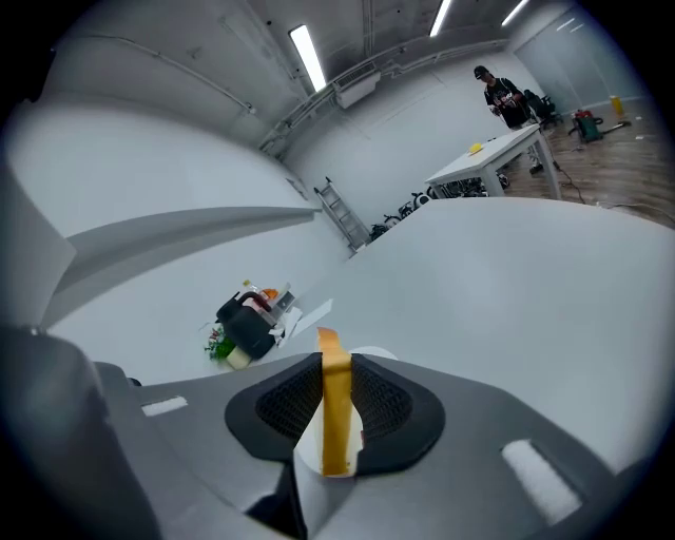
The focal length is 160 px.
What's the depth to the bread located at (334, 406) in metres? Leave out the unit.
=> 0.096
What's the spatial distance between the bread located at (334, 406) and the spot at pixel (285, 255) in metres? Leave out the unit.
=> 1.319
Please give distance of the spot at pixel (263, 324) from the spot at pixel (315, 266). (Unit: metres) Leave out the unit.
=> 1.165
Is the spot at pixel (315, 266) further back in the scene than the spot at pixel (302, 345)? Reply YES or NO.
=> YES.
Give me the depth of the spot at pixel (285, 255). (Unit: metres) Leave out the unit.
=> 1.315
